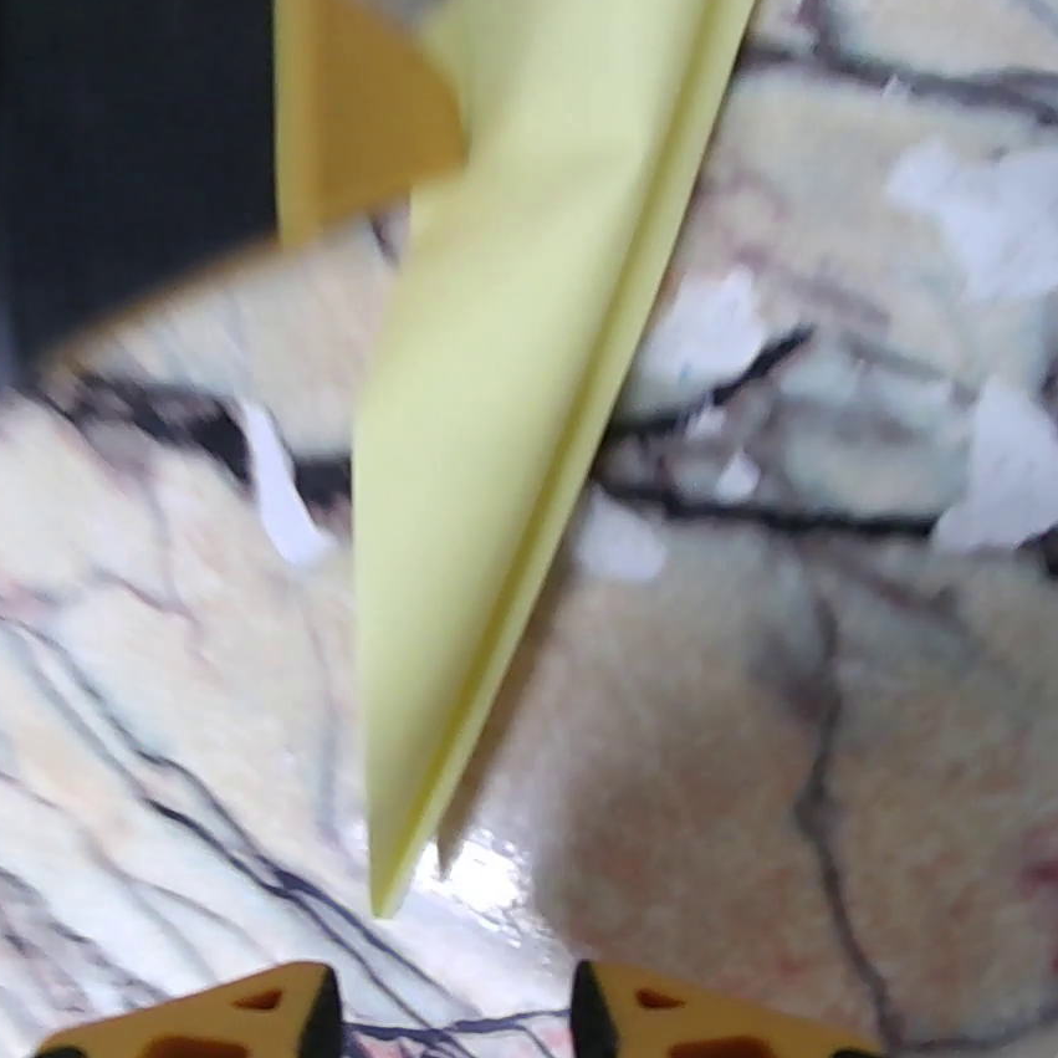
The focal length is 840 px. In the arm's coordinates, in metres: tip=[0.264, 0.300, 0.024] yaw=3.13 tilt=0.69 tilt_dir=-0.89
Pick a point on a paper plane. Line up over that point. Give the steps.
Paper plane: pixel (517, 373)
Spot straight below the gripper: (564, 866)
Error right in the picture ≈ -0.002 m
Error up in the picture ≈ 0.068 m
Picture right, in the arm's axes = (cos(yaw), sin(yaw)) = (cos(3.13), sin(3.13)) = (-1.000, 0.012)
Picture up, in the arm's axes = (-sin(yaw), cos(yaw)) = (-0.012, -1.000)
Move = error right · picture right + error up · picture up = -0.002 · (-1.000, 0.012) + 0.068 · (-0.012, -1.000) = (0.001, -0.068) m
Target = tip + move = (0.264, 0.300) + (0.001, -0.068) = (0.265, 0.232) m
Length of the move = √(0.001² + (-0.068)²) = 0.068 m
Lined up before the move (within 0.02 m)? 0.068 ≥ 0.02, so no
